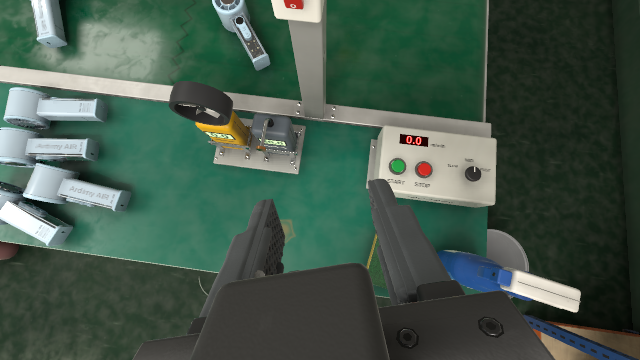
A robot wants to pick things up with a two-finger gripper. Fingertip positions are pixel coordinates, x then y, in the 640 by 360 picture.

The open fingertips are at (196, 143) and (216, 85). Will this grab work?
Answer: Yes

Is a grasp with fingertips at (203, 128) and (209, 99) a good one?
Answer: No

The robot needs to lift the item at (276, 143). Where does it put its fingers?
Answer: [[191, 127], [225, 79]]

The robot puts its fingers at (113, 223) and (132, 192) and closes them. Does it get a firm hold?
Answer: No

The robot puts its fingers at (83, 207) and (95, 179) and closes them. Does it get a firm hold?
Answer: Yes

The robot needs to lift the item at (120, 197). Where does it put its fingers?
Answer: [[82, 209], [95, 177]]

